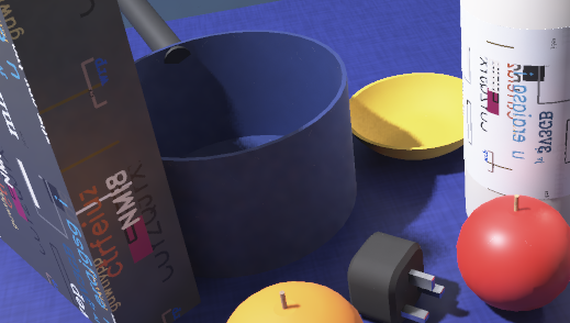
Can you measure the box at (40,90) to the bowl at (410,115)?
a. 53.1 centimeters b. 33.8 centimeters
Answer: b.
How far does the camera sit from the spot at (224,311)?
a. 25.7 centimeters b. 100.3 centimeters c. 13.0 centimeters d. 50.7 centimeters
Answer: d.
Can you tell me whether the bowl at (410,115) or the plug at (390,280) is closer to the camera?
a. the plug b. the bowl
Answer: a.
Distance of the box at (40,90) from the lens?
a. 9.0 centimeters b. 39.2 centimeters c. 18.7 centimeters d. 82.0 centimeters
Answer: b.
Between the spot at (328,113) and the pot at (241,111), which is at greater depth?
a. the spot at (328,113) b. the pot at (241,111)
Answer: b.
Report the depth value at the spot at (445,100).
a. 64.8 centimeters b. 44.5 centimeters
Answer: a.
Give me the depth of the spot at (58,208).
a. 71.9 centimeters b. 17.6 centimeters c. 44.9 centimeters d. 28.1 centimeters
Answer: c.
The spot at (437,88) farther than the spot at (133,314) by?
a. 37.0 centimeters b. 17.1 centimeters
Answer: b.
